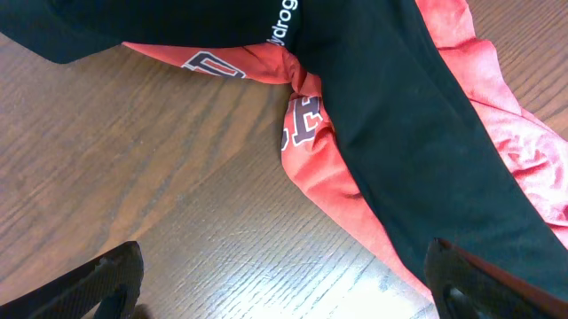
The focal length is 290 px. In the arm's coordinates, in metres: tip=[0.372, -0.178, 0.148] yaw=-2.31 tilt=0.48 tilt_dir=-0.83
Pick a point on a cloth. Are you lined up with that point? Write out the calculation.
Cloth: at (529, 145)
Spot straight below the gripper: (274, 207)
Offset right in the picture ~ 0.223 m
Offset up in the picture ~ 0.055 m
Picture right, in the arm's axes = (cos(yaw), sin(yaw)) = (cos(-2.31), sin(-2.31)) = (-0.674, -0.739)
Picture up, in the arm's axes = (-sin(yaw), cos(yaw)) = (0.739, -0.674)
Move = offset right * picture right + offset up * picture up = 0.223 * (-0.674, -0.739) + 0.055 * (0.739, -0.674) = (-0.110, -0.202) m
Target = tip + move = (0.372, -0.178) + (-0.110, -0.202) = (0.262, -0.380) m
Length of the move = sqrt((-0.110)**2 + (-0.202)**2) = 0.230 m
Lined up (within 0.02 m)? 0.230 >= 0.02, so no
